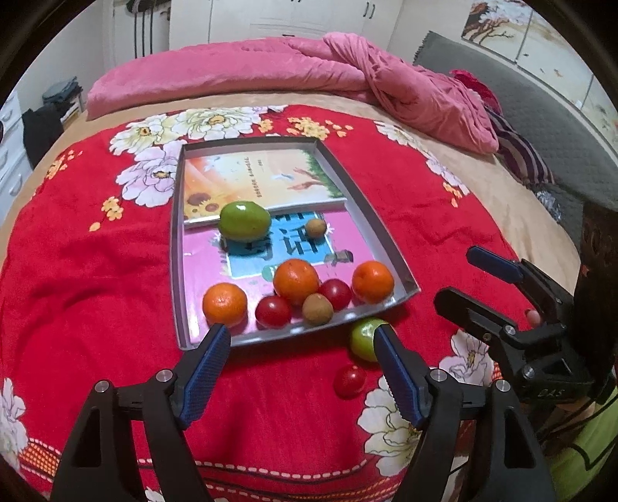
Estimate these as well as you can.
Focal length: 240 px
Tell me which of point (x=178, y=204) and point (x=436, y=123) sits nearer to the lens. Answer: Point (x=178, y=204)
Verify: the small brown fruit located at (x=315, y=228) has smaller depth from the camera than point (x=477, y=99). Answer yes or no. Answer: Yes
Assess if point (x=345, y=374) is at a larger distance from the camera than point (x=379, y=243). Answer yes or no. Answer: No
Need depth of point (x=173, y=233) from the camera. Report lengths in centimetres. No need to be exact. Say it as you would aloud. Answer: Twenty-one centimetres
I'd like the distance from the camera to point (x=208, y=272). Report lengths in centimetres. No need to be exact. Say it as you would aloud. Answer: Twenty-two centimetres
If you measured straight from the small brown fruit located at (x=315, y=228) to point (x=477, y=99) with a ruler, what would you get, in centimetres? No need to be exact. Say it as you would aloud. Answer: One hundred thirty-two centimetres
